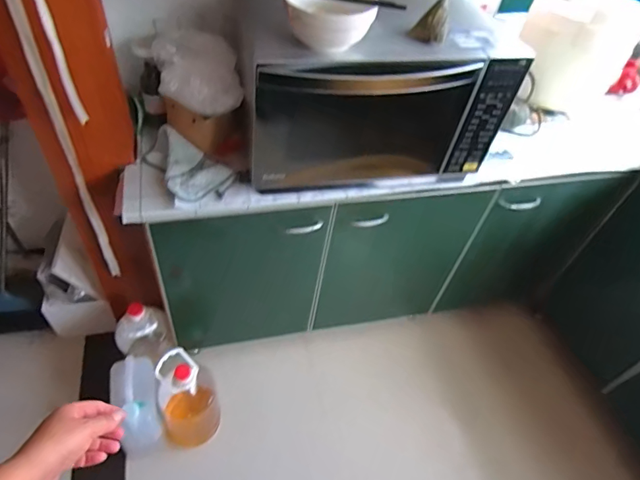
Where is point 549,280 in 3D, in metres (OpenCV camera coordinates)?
(0.740, 0.129, 1.517)

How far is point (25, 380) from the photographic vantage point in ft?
4.527

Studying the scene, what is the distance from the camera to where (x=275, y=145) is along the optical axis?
819mm

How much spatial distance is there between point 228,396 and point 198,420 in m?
0.119

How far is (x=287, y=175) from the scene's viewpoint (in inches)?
34.66

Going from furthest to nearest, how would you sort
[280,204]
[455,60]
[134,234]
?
[134,234] > [280,204] > [455,60]

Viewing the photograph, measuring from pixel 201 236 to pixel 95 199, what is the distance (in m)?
0.369

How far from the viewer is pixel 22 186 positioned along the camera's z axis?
1333mm

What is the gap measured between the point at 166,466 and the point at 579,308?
1.317 m

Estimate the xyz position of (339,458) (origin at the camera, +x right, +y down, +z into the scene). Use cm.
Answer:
(4.9, 61.3, 127.6)

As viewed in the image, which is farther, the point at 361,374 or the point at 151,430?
the point at 361,374

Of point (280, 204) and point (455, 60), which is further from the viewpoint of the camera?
point (280, 204)

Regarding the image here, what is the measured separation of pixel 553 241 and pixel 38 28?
4.594ft

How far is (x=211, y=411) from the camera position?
1276mm

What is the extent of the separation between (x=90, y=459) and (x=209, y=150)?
24.05 inches

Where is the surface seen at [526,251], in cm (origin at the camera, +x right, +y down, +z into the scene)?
(62.2, 3.2, 140.9)

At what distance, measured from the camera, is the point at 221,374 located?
55.19 inches

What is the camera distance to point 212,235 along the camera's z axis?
1.291 meters

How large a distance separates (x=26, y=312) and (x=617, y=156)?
5.888 feet

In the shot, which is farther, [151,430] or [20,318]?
[20,318]

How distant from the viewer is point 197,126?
0.893 m

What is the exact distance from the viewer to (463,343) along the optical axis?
1.521m

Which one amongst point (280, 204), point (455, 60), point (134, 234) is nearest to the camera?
point (455, 60)
